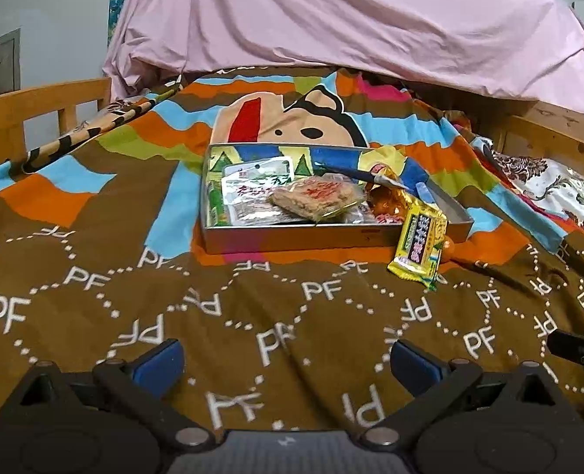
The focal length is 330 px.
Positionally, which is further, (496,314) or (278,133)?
(278,133)

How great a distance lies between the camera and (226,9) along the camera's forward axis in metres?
0.74

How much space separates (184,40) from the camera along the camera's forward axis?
755mm

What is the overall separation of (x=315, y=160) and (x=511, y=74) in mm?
639

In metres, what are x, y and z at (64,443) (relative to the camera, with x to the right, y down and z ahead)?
(-0.047, 0.041, 0.043)

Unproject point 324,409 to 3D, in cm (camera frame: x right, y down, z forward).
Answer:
(1.8, 9.4, 15.9)

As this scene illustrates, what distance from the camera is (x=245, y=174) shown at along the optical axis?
0.43m

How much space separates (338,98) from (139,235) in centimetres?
55.1

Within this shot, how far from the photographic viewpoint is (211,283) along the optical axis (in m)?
0.26

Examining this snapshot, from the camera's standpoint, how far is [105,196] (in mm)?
293

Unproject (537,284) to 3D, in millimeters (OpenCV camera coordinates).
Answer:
(285, 48, 294)

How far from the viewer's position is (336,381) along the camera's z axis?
0.17m

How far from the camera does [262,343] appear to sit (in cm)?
20.3

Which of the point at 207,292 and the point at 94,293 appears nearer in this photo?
the point at 94,293

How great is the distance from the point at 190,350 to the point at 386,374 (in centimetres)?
11.9

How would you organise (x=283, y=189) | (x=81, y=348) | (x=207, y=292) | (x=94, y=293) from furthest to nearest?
(x=283, y=189)
(x=207, y=292)
(x=94, y=293)
(x=81, y=348)

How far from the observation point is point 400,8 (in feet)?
2.12

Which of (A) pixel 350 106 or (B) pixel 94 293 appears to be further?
(A) pixel 350 106

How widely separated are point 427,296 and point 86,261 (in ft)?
0.97

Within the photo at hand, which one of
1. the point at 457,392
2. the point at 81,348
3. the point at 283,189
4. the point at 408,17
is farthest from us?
the point at 408,17

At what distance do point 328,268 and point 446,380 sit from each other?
216 millimetres

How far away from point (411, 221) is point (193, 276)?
0.24 m

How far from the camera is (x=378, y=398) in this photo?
0.539 ft
